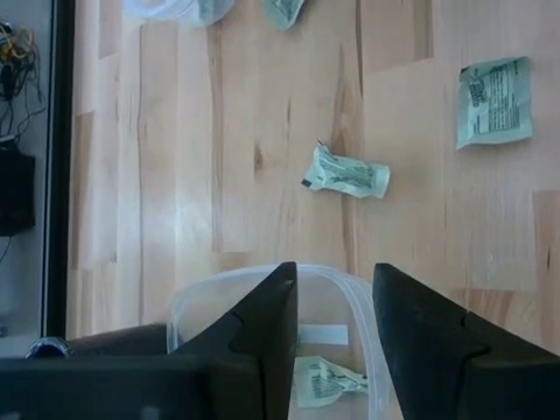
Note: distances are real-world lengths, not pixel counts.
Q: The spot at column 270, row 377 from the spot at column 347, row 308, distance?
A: Roughly 17cm
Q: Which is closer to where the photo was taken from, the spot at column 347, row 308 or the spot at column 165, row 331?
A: The spot at column 347, row 308
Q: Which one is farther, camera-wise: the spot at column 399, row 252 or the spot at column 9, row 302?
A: The spot at column 9, row 302
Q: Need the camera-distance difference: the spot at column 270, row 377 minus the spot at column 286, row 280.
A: Roughly -3cm
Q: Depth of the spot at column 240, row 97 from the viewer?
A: Roughly 29cm
